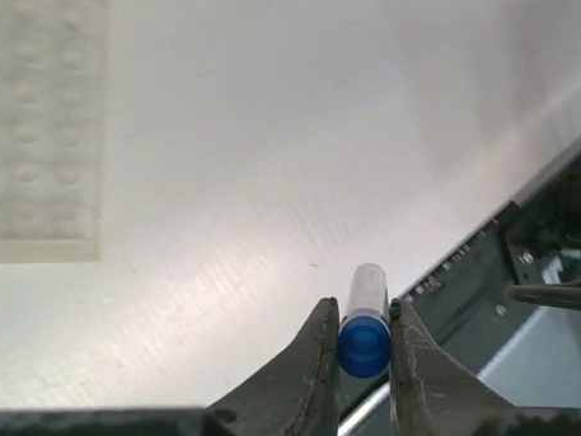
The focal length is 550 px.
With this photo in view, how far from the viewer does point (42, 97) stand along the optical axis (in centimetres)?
28.8

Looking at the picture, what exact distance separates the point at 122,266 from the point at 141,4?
0.141 m

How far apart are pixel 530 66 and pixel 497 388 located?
30.3 centimetres

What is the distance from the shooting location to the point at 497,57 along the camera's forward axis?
0.446m

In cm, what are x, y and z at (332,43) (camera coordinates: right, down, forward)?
(2.9, -11.5, 36.6)

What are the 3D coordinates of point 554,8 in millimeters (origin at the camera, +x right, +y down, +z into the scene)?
(240, -191, 474)

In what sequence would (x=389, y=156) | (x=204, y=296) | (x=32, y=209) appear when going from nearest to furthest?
(x=32, y=209)
(x=204, y=296)
(x=389, y=156)

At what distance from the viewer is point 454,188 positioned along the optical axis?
0.440 m

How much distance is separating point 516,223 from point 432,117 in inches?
5.36

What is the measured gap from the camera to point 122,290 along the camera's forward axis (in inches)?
12.61

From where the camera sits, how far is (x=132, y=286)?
0.323m

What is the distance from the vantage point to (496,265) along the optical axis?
0.474 m

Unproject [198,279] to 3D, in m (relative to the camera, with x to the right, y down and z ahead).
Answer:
(-0.054, 0.037, 0.342)

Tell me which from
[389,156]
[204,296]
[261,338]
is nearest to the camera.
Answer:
[204,296]

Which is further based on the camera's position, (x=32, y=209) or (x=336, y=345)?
(x=32, y=209)

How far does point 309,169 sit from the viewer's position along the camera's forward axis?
37.0 centimetres

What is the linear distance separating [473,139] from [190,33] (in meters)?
0.244

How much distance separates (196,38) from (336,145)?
0.368 feet

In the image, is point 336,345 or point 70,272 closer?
point 336,345

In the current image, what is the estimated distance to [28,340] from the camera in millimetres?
300

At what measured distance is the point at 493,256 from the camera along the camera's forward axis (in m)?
0.469

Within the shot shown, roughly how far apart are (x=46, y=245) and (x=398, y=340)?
23.8 centimetres

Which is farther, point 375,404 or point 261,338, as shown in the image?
point 375,404
